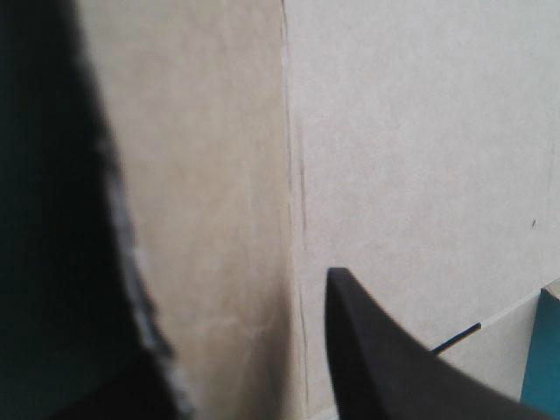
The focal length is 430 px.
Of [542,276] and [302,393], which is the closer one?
[302,393]

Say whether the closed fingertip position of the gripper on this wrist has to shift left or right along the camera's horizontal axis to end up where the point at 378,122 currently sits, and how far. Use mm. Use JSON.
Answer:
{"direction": "right", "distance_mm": 35}

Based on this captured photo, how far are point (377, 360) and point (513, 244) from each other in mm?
178

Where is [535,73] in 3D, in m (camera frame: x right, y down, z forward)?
(0.114, -0.051, 0.193)

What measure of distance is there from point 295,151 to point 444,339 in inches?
5.34

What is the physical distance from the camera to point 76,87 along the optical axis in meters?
0.096

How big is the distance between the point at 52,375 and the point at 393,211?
12.6 centimetres

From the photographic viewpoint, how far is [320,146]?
14.6 cm

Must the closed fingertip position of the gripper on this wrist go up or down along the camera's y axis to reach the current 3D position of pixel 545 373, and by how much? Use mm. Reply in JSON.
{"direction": "down", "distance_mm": 78}

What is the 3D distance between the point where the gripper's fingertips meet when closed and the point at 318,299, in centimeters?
4.8

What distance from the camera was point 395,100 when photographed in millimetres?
156

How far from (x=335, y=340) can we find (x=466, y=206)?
0.389ft

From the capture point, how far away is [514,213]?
0.214 meters

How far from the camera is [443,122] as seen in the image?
0.171m

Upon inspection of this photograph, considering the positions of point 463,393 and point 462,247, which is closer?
point 463,393

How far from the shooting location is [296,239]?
0.491ft

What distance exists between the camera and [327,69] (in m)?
0.138

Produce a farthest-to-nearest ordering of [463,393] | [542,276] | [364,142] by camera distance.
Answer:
[542,276] → [364,142] → [463,393]

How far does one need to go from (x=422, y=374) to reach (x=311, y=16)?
10.2 cm

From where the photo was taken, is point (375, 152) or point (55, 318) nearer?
point (55, 318)

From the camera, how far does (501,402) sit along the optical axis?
61 millimetres

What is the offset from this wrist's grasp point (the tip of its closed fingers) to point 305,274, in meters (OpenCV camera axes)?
(0.009, 0.000, 0.037)

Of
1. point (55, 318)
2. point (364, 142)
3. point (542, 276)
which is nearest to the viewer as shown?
point (55, 318)

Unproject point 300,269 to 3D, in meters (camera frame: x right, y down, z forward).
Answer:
(0.008, 0.029, 0.155)

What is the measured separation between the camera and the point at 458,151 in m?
0.180

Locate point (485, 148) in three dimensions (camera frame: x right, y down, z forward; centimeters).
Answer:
(9.0, -1.7, 18.8)

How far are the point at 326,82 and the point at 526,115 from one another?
0.112 m
